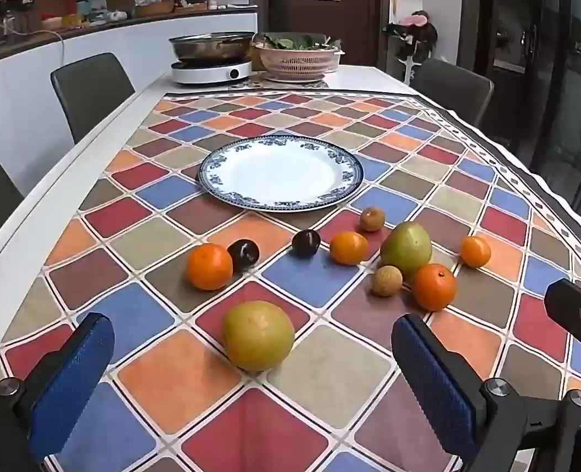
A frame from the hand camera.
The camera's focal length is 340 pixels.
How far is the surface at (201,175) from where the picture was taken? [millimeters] 417 mm.
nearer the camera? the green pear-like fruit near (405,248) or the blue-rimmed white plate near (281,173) The green pear-like fruit.
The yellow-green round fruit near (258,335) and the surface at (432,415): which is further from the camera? The yellow-green round fruit near (258,335).
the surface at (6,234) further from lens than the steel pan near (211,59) Nope.
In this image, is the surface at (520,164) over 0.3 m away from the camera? Yep.
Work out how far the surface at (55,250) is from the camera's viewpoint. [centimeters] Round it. 31 cm.
